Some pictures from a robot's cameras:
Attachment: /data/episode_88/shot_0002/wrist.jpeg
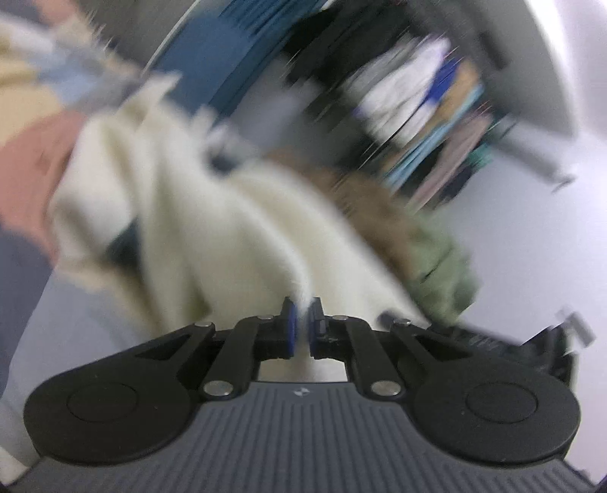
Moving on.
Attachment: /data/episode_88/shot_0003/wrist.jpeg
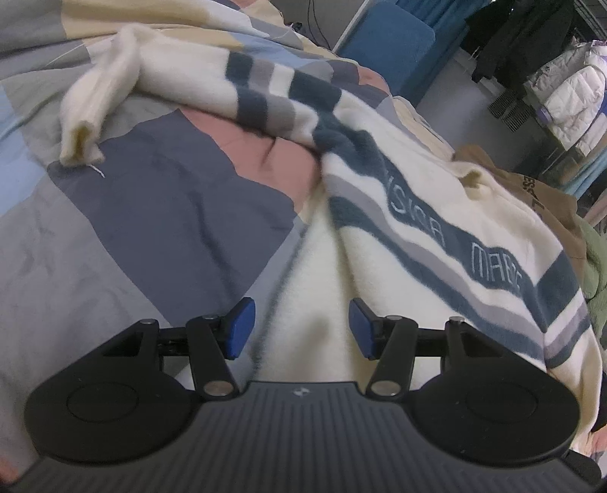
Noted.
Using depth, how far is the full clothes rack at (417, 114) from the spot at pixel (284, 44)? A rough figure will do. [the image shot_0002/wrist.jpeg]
roughly 123cm
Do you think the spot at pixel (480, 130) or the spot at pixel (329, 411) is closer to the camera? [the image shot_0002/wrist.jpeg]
Looks like the spot at pixel (329, 411).
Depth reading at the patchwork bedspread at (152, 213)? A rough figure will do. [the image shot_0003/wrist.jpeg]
It's roughly 18cm from the lens.
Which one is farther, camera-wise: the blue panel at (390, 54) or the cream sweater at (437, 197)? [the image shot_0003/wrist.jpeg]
The blue panel lies farther out.
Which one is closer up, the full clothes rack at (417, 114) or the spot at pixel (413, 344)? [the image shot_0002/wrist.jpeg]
The spot at pixel (413, 344) is the nearer one.
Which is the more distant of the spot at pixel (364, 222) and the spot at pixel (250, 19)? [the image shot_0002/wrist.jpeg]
The farther one is the spot at pixel (250, 19).
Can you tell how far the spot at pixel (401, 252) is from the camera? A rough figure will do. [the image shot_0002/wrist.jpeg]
Estimated at 66cm.
